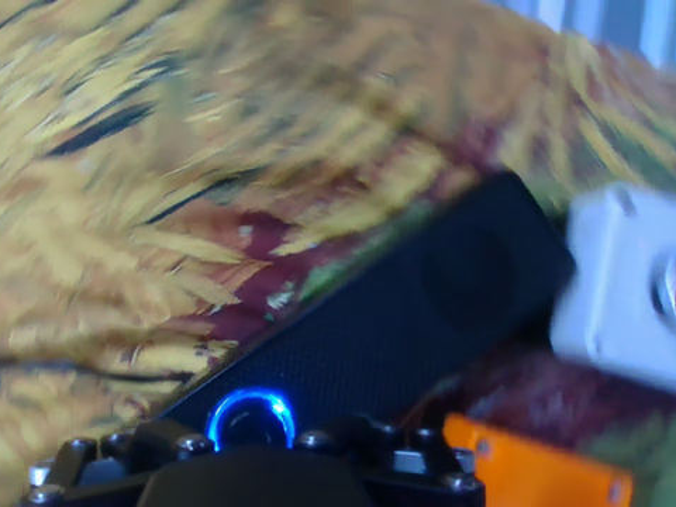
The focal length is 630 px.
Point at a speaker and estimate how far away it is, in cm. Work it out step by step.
Location: (355, 358)
Opposite edges: (334, 292), (411, 403)
Apparent size = √((411 - 334)² + (403 - 292)²) = 135 px
True size ≈ 5.7 cm
Depth = focal length · true size / apparent size = 630 · 5.7 / 135 = 26.6 cm
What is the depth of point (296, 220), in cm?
32.8
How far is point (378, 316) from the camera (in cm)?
27.2
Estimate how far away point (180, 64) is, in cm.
33.2
